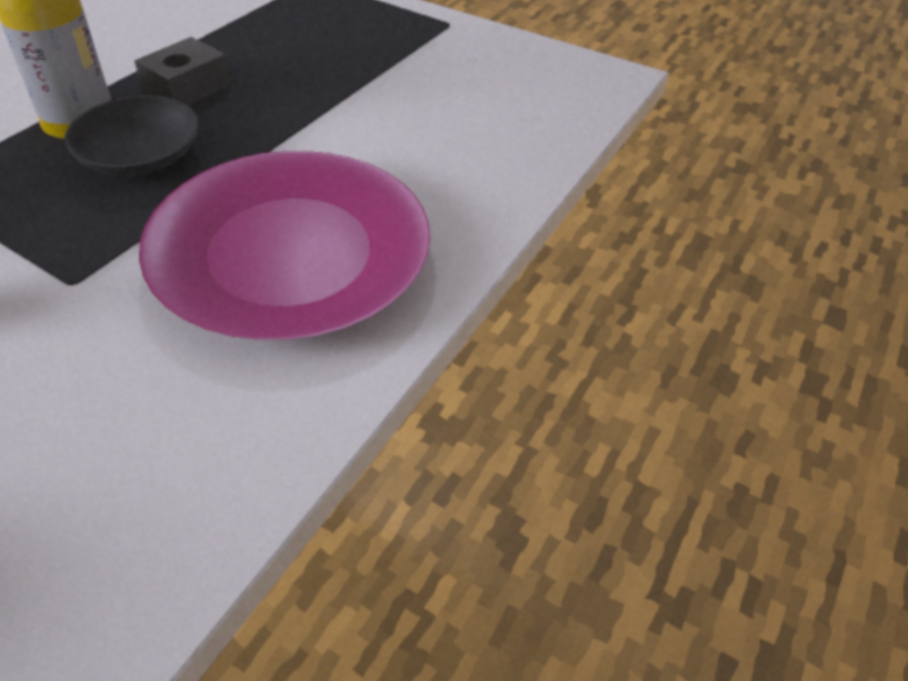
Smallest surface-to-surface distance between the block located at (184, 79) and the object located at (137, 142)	1.9 cm
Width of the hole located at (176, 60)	2.7 cm
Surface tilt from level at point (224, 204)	20°
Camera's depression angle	48°
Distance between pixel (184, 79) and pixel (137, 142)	8.2 cm
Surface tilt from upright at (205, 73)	1°
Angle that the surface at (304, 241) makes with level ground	0°
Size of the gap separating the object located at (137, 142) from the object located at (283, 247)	3.1 cm
